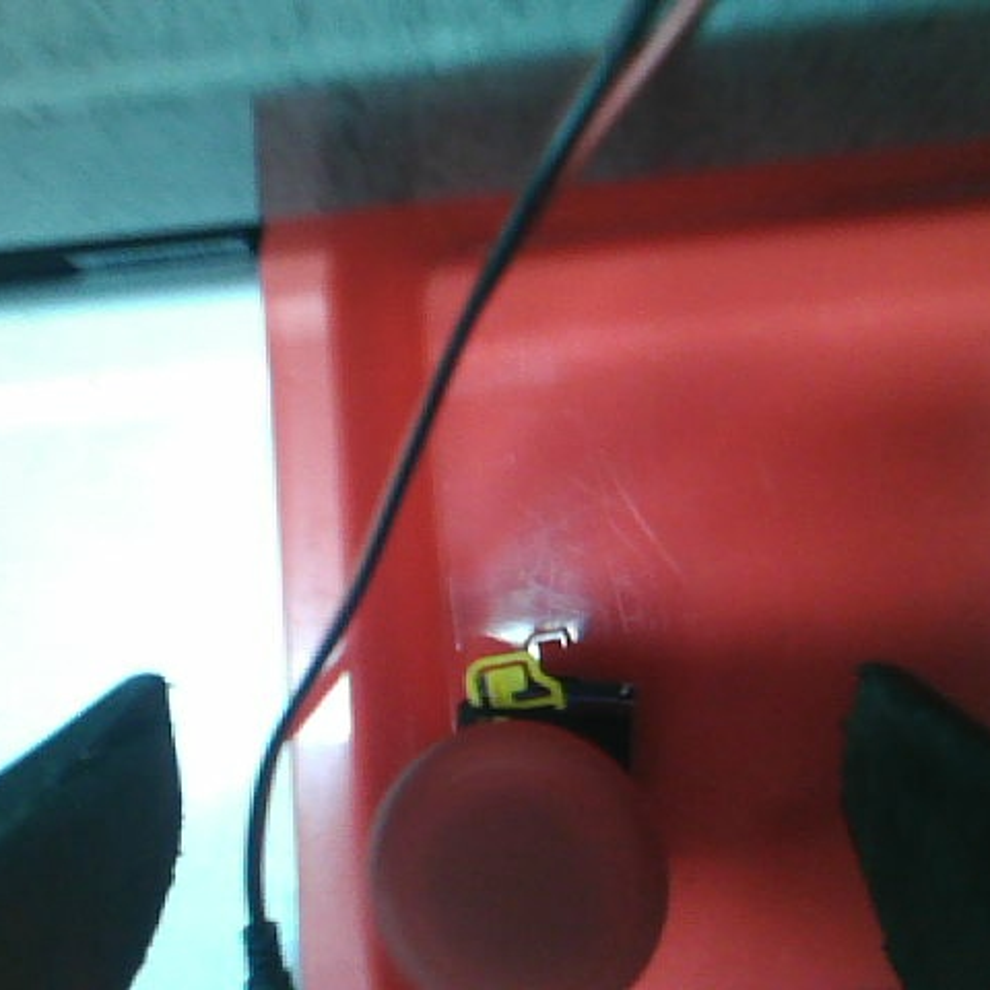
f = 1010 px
Is the robot's tool lined up with the red tray near (795, 423), allowing 0.02 m of error?
No.
How far must you still advance to be level with the red tray near (795, 423)?
About 0.095 m.
